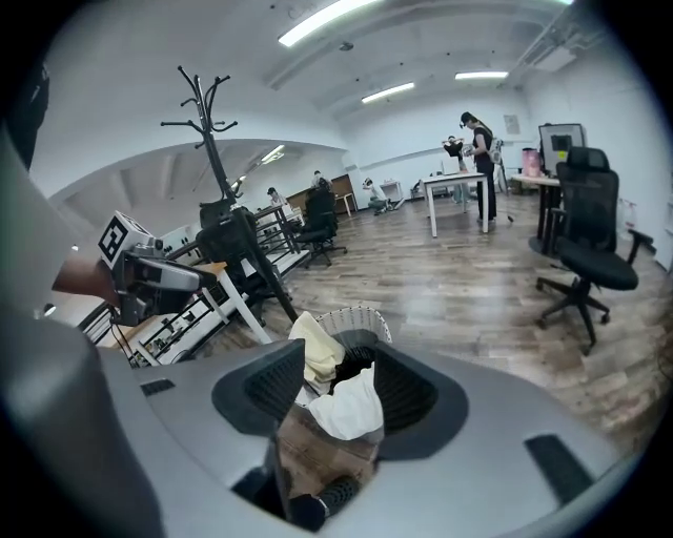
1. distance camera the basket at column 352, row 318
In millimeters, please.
705 mm.
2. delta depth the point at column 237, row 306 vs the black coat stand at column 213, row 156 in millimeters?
423 mm.
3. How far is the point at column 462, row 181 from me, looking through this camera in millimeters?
1467 mm.
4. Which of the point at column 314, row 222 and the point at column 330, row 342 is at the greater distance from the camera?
The point at column 314, row 222.
